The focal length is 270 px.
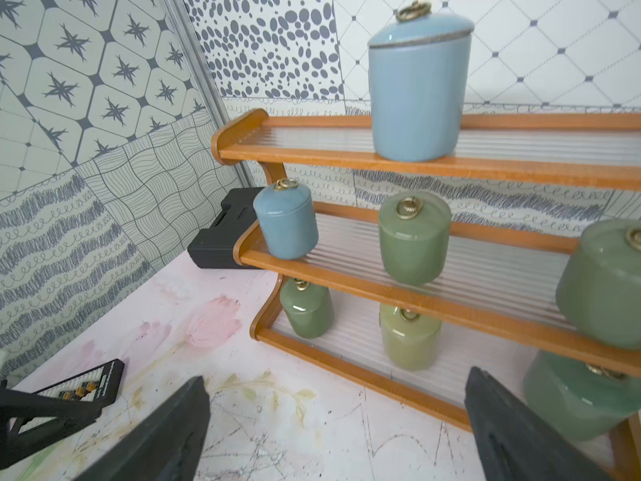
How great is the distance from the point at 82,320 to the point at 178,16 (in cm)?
65.0

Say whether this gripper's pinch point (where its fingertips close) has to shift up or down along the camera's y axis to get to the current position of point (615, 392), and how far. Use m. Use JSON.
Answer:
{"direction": "down", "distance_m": 0.082}

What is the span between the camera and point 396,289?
0.304 m

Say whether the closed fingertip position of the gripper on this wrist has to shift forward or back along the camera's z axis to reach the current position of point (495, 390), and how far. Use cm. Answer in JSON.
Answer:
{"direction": "back", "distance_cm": 1.9}

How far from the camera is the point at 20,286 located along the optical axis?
1.721 ft

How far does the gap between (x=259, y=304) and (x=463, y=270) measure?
378mm

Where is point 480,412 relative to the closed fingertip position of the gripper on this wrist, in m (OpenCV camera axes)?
(0.045, 0.002, -0.012)

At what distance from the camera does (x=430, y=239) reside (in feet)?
0.848

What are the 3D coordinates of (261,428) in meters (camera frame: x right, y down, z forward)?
(-0.080, 0.242, 0.382)

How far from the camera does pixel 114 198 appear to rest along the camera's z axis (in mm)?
604

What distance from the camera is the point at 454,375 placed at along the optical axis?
0.366m

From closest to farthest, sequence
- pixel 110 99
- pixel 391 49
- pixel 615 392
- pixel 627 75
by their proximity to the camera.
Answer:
pixel 391 49
pixel 615 392
pixel 627 75
pixel 110 99

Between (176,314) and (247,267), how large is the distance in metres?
0.159

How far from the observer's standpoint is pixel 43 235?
0.530 metres

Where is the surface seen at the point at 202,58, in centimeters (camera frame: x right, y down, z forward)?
(-27.8, -40.2, 64.5)

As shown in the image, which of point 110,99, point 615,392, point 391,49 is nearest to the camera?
point 391,49

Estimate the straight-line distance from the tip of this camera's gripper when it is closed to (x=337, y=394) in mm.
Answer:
334

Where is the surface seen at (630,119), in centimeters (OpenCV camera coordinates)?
(26.3, -9.6, 21.1)

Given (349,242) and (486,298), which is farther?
(349,242)

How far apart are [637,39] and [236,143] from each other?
45.3 centimetres

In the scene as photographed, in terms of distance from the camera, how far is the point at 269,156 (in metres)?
0.298

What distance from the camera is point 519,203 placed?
0.417m

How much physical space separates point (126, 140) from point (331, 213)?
1.592ft

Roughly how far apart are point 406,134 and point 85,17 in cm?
63.8

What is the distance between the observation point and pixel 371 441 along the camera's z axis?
34.3 centimetres

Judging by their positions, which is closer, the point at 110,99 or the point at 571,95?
the point at 571,95

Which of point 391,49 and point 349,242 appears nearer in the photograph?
point 391,49
